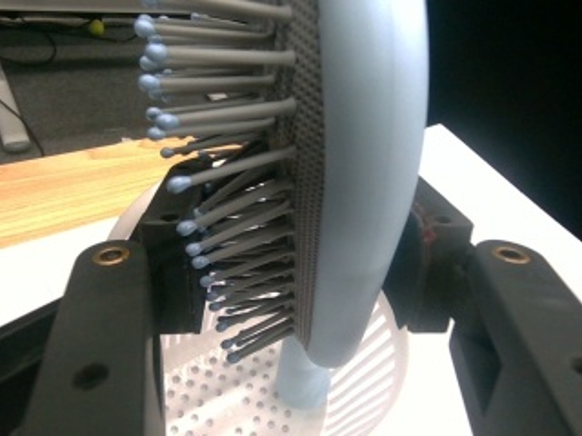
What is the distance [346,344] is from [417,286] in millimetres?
23

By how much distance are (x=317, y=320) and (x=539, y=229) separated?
0.412 m

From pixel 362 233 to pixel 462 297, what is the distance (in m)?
0.028

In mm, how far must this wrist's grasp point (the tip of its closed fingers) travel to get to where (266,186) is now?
27

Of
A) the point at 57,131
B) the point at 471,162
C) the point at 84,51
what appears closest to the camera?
the point at 471,162

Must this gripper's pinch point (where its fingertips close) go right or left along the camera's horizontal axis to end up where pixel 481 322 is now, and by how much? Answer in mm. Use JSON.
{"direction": "right", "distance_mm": 38}

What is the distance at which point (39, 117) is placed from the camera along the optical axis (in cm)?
123.5

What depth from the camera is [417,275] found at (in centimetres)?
8.7

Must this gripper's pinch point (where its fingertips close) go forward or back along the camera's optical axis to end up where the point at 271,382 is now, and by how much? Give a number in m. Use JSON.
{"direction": "forward", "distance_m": 0.123}

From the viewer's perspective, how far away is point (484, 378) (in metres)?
0.074

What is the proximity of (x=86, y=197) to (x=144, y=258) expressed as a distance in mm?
267

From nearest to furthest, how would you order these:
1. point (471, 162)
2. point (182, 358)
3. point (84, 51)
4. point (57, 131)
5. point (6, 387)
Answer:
point (6, 387) < point (182, 358) < point (471, 162) < point (57, 131) < point (84, 51)

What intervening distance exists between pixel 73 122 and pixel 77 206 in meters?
1.159

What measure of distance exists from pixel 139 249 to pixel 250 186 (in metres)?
0.026

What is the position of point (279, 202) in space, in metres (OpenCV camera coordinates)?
(-0.003, -0.003, 0.082)

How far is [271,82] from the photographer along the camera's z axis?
0.074m

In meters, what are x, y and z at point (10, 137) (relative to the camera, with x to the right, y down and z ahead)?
(-0.828, -0.239, 1.110)

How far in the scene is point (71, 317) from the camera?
60 mm

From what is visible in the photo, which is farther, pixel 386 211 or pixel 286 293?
pixel 286 293

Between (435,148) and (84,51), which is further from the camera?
(84,51)

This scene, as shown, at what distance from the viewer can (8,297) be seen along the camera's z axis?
22.0cm

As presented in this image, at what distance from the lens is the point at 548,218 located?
1.435 feet

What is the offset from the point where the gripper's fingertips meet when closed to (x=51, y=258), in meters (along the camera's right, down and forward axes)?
(-0.152, 0.031, 0.136)

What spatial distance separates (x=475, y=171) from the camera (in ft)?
1.497

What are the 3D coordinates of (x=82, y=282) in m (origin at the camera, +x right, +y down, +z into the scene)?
(-0.037, 0.011, 0.067)

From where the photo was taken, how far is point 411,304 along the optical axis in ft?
0.295

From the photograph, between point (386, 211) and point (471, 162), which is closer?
point (386, 211)
